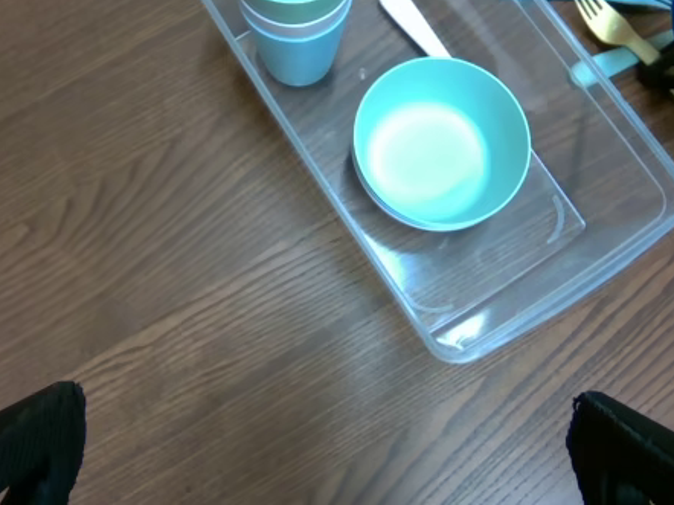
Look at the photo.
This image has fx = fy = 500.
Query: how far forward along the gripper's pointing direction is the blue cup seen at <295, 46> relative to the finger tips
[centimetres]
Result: 27.5 cm along the approach axis.
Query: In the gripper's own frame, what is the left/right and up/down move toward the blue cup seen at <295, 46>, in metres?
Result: It's 0.023 m to the left and 0.039 m up.
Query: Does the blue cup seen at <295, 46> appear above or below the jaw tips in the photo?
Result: In the photo, the blue cup seen at <295, 46> is above the jaw tips.
